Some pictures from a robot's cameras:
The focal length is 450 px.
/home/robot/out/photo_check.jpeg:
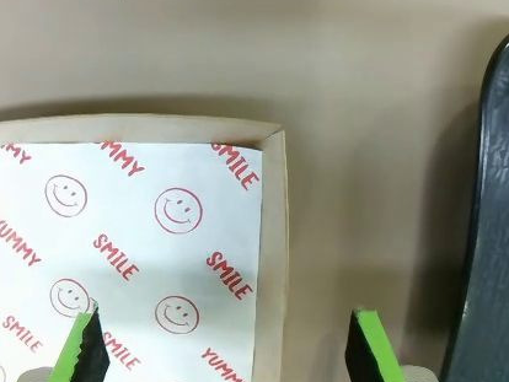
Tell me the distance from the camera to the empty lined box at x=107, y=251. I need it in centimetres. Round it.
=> 17 cm
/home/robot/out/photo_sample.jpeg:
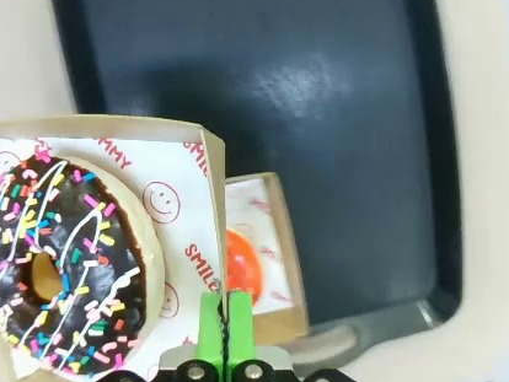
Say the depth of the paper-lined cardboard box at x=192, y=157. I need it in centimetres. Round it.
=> 15 cm
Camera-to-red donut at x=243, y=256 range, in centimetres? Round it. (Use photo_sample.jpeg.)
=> 34 cm
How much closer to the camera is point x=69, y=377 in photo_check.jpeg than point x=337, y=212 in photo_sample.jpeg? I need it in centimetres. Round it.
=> 27 cm
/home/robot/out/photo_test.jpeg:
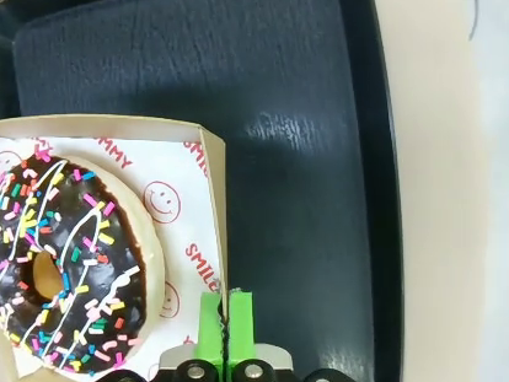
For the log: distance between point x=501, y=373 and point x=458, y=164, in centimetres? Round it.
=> 141 cm
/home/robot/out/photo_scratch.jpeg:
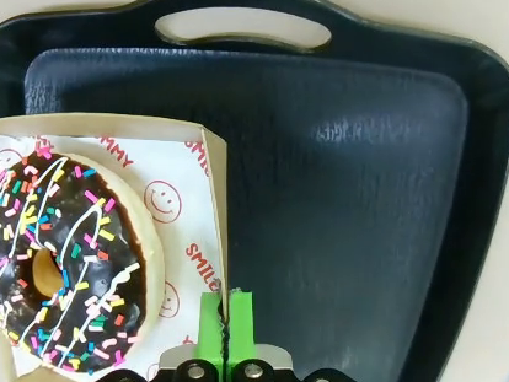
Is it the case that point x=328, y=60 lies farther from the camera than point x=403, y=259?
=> no
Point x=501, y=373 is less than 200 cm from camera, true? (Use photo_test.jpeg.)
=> yes
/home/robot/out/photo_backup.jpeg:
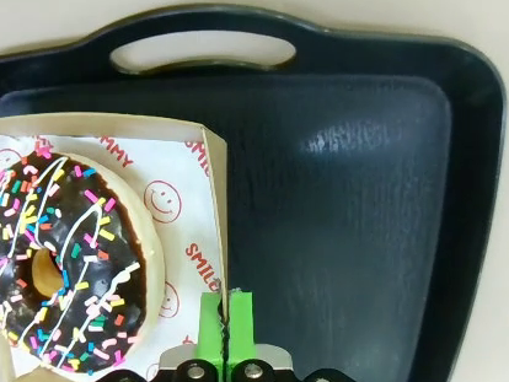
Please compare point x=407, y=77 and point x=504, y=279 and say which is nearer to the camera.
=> point x=407, y=77
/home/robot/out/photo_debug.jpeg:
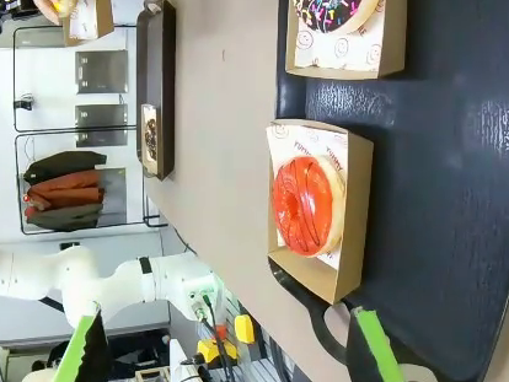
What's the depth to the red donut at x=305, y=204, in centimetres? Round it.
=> 39 cm
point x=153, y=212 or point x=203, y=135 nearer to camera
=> point x=203, y=135
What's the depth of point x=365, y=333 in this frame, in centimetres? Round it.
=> 12 cm
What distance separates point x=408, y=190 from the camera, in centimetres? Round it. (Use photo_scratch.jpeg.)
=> 24 cm
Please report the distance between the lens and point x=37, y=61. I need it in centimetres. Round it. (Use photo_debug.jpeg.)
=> 357 cm
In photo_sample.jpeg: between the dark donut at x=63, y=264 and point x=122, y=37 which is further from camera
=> point x=122, y=37
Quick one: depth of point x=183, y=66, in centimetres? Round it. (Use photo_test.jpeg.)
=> 30 cm
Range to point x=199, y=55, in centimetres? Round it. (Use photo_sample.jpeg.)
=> 33 cm
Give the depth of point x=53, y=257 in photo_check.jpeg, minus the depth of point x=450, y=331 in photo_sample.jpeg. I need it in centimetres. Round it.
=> -24 cm
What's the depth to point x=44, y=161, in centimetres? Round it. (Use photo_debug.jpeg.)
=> 377 cm
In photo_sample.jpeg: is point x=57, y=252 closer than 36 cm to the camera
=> yes
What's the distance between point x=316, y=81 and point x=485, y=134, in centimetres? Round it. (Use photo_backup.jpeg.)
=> 9 cm
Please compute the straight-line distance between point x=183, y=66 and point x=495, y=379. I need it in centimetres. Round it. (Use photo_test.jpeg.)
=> 157 cm
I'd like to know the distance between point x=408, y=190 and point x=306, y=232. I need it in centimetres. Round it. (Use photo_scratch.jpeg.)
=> 6 cm
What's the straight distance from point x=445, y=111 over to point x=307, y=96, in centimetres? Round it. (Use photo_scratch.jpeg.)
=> 8 cm
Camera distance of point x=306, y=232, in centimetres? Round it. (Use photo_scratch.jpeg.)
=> 25 cm
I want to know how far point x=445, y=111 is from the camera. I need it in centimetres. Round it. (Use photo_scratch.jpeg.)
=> 23 cm
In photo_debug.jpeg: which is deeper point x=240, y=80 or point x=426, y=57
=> point x=240, y=80
